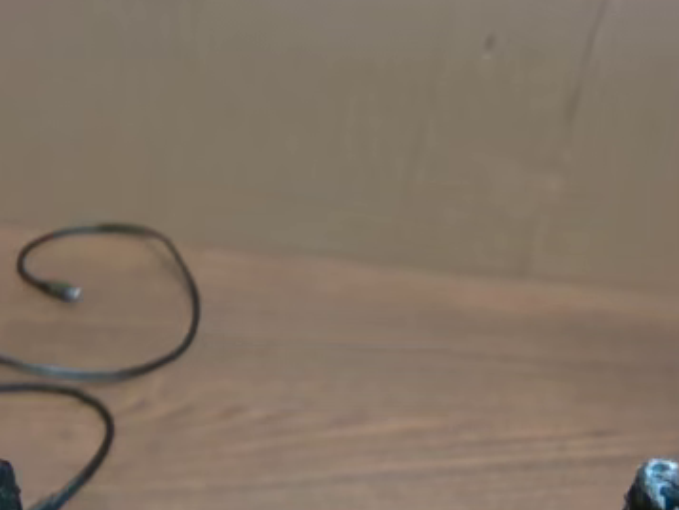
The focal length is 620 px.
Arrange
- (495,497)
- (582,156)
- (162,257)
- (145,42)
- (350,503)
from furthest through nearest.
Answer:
(582,156) → (162,257) → (145,42) → (495,497) → (350,503)

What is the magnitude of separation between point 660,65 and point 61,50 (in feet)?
1.843

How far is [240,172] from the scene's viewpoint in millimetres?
607

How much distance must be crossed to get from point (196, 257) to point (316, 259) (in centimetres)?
12.1

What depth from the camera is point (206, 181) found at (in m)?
0.607

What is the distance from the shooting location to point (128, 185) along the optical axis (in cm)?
59.9

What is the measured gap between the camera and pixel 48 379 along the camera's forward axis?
15.74 inches

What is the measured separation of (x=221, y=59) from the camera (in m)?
0.563

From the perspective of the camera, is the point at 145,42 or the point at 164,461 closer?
the point at 164,461

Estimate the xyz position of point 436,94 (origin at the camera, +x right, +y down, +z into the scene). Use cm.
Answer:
(9.2, -15.3, 59.8)

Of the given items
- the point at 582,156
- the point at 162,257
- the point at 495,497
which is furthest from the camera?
the point at 582,156

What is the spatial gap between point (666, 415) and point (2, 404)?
18.74 inches

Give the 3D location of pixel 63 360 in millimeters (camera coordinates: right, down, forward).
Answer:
(-192, 73, 421)

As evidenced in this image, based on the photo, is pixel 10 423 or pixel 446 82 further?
pixel 446 82

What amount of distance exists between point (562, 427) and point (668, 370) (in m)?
0.167

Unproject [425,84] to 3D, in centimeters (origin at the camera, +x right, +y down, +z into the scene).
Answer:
(8.0, -16.0, 59.3)

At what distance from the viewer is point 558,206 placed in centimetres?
66.2

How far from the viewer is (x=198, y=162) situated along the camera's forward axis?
599 millimetres

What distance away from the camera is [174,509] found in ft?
1.054

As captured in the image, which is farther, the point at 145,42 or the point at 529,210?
the point at 529,210

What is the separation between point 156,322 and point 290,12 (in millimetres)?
294

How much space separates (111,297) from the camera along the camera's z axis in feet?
1.660

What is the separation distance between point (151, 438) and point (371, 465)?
135 mm
